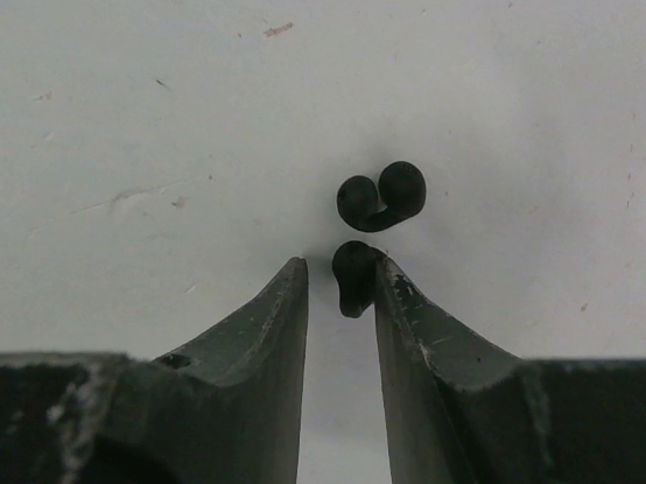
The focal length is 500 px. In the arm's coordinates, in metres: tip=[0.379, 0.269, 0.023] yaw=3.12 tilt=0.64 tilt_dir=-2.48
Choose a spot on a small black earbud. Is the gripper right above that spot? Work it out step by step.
Small black earbud: pixel (400, 189)
Going straight down, the gripper lands at: (336, 263)
Gap right in the image ~ 0.021 m
Gap up in the image ~ 0.019 m
Image right, in the arm's axes = (cos(yaw), sin(yaw)) = (cos(3.12), sin(3.12)) = (-1.000, 0.022)
Image up, in the arm's axes = (-sin(yaw), cos(yaw)) = (-0.022, -1.000)
Move = gap right * image right + gap up * image up = 0.021 * (-1.000, 0.022) + 0.019 * (-0.022, -1.000) = (-0.021, -0.019) m
Goal = tip + move = (0.379, 0.269) + (-0.021, -0.019) = (0.358, 0.250) m
Length of the move = sqrt((-0.021)**2 + (-0.019)**2) = 0.028 m
Lined up (within 0.02 m)? 0.028 >= 0.02, so no
